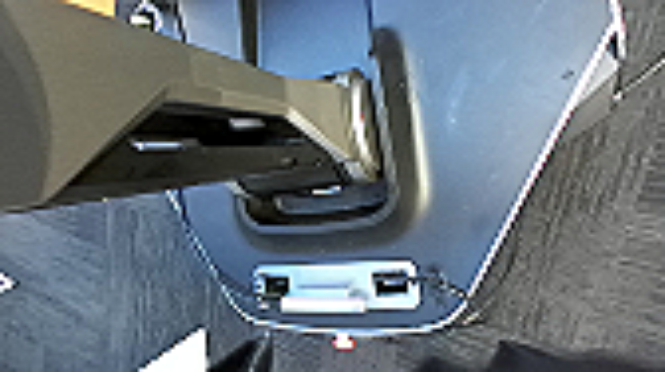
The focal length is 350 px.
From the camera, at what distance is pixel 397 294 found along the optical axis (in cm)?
39.8

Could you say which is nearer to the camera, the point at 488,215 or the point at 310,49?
the point at 488,215

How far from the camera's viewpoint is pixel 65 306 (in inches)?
47.26

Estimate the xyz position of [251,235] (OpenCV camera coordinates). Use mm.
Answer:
(-100, 65, 481)

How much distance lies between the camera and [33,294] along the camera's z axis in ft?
4.20

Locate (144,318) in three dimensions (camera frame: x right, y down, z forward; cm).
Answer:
(-53.9, 39.1, 103.9)

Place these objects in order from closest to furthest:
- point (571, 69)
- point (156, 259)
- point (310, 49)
1. point (571, 69)
2. point (310, 49)
3. point (156, 259)

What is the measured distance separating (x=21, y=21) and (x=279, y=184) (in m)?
0.30

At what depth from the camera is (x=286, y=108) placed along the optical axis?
26.9cm

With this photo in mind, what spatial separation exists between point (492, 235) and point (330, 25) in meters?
0.33

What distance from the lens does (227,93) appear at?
0.21 m

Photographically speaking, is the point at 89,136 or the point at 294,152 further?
the point at 294,152

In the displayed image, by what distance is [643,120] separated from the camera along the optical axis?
0.52 meters

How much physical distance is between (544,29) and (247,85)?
30.5 cm

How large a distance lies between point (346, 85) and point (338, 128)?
0.05 m

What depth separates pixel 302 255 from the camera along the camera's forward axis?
0.45 m

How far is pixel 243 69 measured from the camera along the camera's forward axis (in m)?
0.23

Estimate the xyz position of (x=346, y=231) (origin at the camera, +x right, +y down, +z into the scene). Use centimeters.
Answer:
(2.8, 5.2, 42.1)

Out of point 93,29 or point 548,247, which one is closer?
point 93,29

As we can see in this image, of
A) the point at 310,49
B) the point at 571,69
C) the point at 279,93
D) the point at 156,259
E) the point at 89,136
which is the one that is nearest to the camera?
the point at 89,136

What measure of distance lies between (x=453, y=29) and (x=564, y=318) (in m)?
0.52

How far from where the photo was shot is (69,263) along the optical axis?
1.16m
